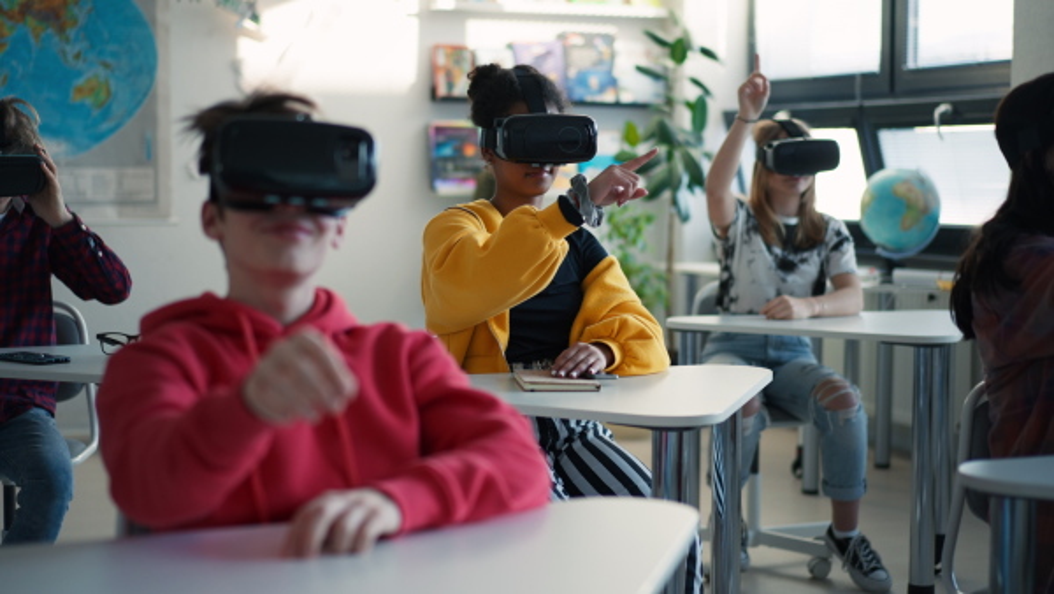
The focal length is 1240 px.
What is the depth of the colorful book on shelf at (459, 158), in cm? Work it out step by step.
Opposite edges: (456, 120), (456, 196)
Actual size ≈ 33.8 cm
Apparent size = 196 - 120 = 76 px
Distance = focal length * actual size / apparent size = 1240 * 33.8 / 76 = 551.5 cm
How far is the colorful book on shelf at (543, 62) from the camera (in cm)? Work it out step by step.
Opposite edges: (513, 59), (564, 59)
Actual size ≈ 23.4 cm
Apparent size = 564 - 513 = 51 px
Distance = focal length * actual size / apparent size = 1240 * 23.4 / 51 = 568.9 cm
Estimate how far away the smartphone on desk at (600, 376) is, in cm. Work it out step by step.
Opposite edges: (577, 376), (619, 376)
Actual size ≈ 7.7 cm
Apparent size = 619 - 577 = 42 px
Distance = focal length * actual size / apparent size = 1240 * 7.7 / 42 = 227.3 cm
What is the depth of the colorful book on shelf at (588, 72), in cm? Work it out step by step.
Opposite edges: (588, 32), (588, 102)
Actual size ≈ 32.2 cm
Apparent size = 102 - 32 = 70 px
Distance = focal length * actual size / apparent size = 1240 * 32.2 / 70 = 570.4 cm
